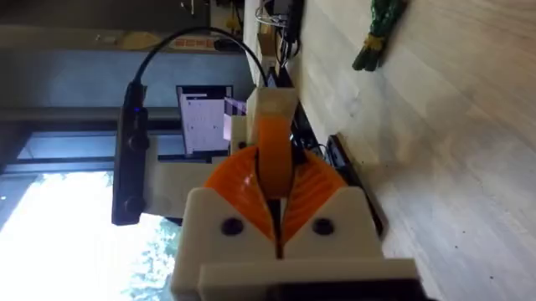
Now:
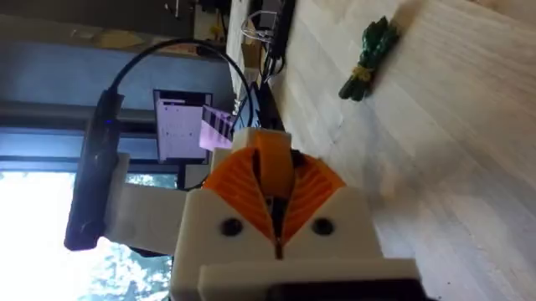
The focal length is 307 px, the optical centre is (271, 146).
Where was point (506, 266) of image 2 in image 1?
[515, 206]
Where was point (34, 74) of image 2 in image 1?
[66, 81]
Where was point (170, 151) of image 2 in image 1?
[196, 145]
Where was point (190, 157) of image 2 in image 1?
[215, 150]
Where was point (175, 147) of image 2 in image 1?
[200, 140]
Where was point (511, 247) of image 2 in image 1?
[519, 188]
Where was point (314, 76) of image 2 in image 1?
[329, 54]
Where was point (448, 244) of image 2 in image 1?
[461, 195]
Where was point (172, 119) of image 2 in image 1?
[195, 114]
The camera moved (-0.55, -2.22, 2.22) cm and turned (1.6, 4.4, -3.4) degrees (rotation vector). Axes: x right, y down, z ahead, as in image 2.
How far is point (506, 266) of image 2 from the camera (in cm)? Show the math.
Match in image 1: (515, 206)
Lens distortion: small
With the camera's turn undone = (515, 206) rotated by (-1.6, -4.4, 3.4) degrees = (476, 224)
Parallax in y = 224 − 266 = -42 px
Pixels from centre = 224 − 146 = 78 px
Depth = (focal length × move down − pixels from centre × move ahead) / parallax = (307 × (-2.22) − 78 × 2.22) / (-42) = (-681.54 − 173.16) / (-42) = -854.7 / (-42) = 20.4 cm
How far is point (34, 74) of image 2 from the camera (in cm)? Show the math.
Match in image 1: (66, 81)
Lens distortion: small
With the camera's turn undone = (66, 81) rotated by (-1.6, -4.4, 3.4) degrees = (36, 73)
Parallax in x = 36 − 34 = 2 px, too small to triangulate
Estimated depth ≈ 271.0 cm
